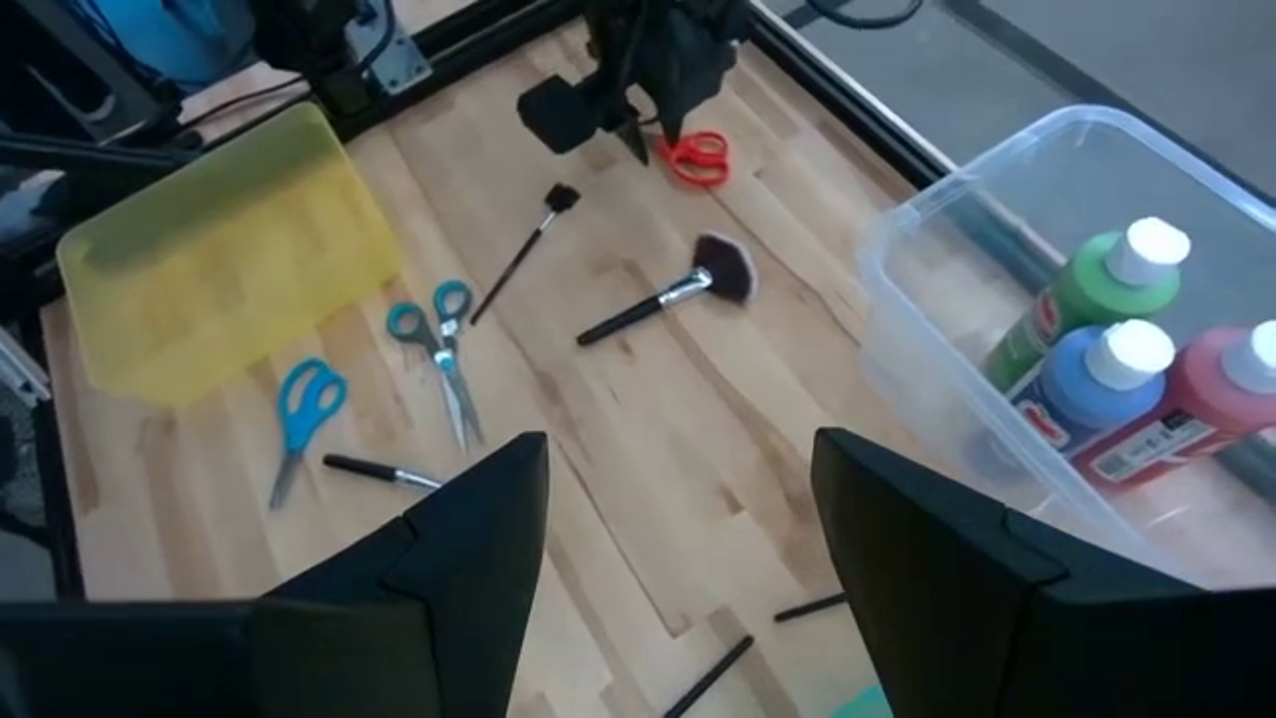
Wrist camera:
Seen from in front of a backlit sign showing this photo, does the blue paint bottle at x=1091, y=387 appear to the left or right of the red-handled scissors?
right
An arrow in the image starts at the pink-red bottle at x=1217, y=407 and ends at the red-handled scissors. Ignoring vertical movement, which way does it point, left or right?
left
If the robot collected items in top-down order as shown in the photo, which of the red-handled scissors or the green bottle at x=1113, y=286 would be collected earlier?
the red-handled scissors
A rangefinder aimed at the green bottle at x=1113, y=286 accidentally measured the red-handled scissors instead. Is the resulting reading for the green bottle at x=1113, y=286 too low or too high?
too high
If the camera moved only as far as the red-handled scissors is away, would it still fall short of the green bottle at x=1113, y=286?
no
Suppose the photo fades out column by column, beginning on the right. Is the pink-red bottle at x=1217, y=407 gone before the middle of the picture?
yes
